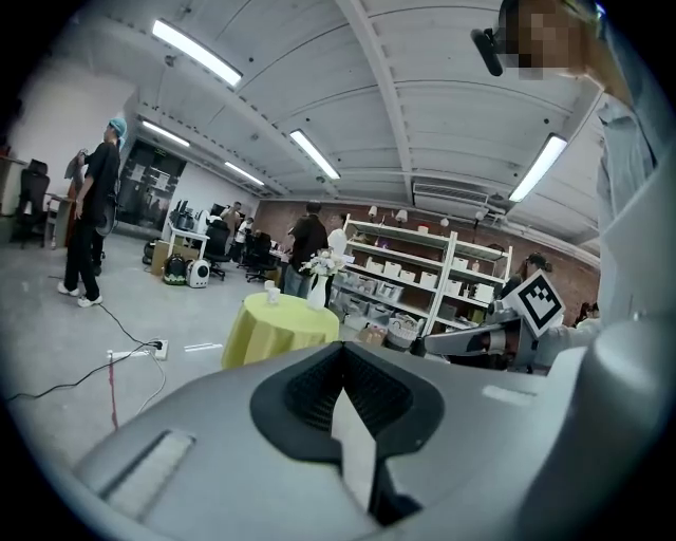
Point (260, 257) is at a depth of 349.9 cm.
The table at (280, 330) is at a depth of 56.3 cm.
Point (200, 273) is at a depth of 189.7 cm.
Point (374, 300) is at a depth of 279.5 cm.
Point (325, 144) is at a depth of 234.4 cm.
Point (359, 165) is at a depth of 272.0 cm.
